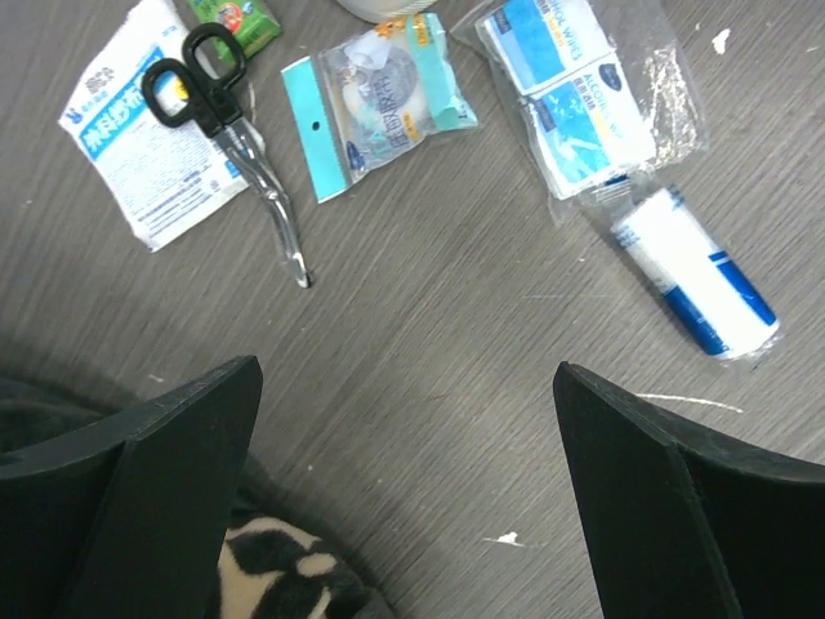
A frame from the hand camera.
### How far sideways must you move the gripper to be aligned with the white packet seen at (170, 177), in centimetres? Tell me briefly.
13.8 cm to the left, approximately.

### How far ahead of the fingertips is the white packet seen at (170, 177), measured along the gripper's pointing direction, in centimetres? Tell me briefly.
Close to 16.1 cm.

